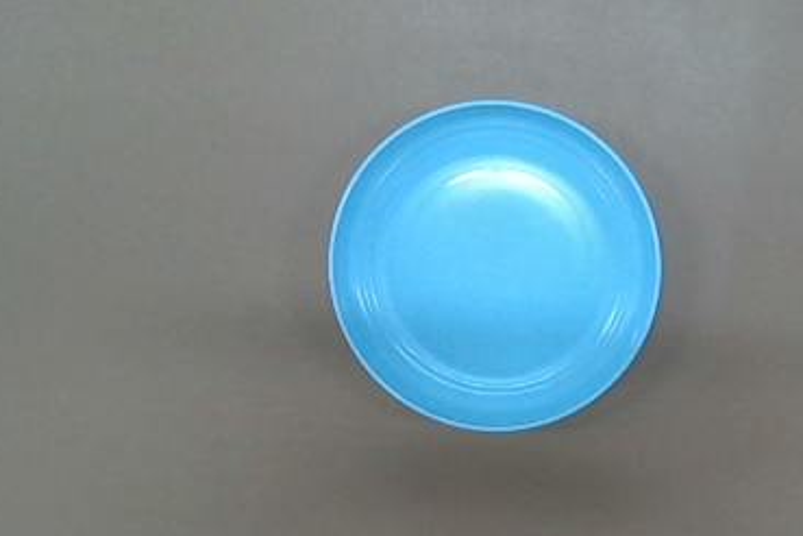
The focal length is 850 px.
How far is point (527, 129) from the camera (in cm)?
49.4
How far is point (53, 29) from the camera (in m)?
0.503
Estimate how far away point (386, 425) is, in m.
0.550
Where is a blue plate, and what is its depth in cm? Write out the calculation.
Position in the image: (492, 262)
Endpoints: (329, 266), (662, 266)
Size in the image = 662 - 329 = 333 px
True size ≈ 19.8 cm
Distance = focal length · true size / size in the image = 850 · 19.8 / 333 = 50.5 cm
